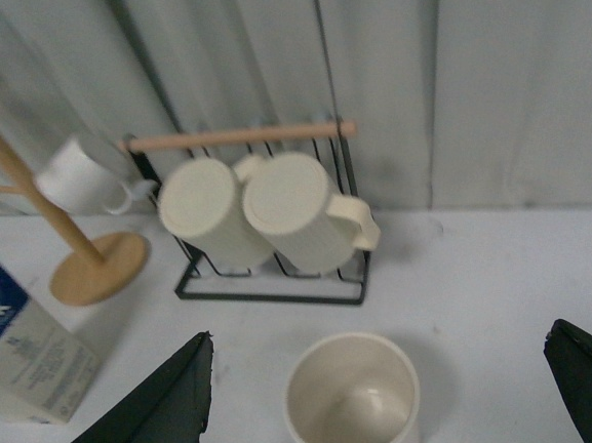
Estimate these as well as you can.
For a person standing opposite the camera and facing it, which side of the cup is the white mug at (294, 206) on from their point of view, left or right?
Left

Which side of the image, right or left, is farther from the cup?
Right

